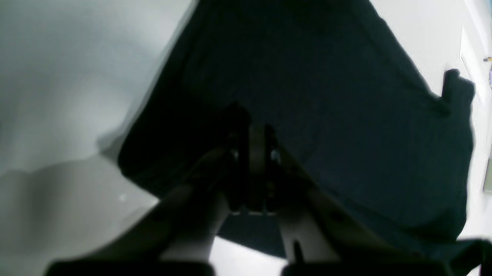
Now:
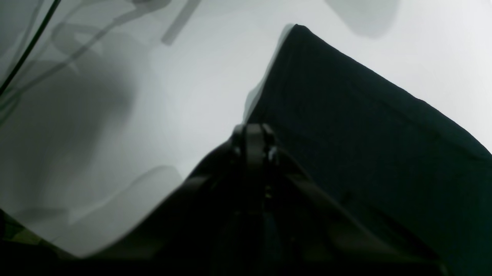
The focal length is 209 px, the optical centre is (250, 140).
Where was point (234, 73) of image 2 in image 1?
[79, 89]
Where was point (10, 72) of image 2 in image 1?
out of view
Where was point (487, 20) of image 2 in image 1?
[428, 37]
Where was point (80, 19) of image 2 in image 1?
out of view
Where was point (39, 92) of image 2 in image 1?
out of view
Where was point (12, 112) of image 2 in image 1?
out of view
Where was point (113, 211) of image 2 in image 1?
out of view
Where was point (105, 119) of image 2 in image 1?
out of view
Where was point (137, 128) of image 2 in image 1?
out of view
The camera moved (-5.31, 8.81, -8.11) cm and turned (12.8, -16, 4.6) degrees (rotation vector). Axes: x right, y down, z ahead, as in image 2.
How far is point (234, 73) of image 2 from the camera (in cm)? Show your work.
Match in image 1: (79, 89)
Lens distortion: small
Without the rotation = (79, 89) rotated by (-12.8, 16, -4.6) degrees = (161, 150)
Shift in y = 150 - 73 = 77 px
Pixels from centre = 150 - 140 = 10 px
Depth = (focal length · move down - pixels from centre · move ahead) / shift = (209 · 8.81 - 10 · (-8.11)) / 77 = (1841.29 - (-81.1)) / 77 = 1922.39 / 77 = 25.0 cm
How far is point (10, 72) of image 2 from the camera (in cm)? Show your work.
Match in image 1: out of view, so can't triangulate
Estimated depth ≈ 20.9 cm
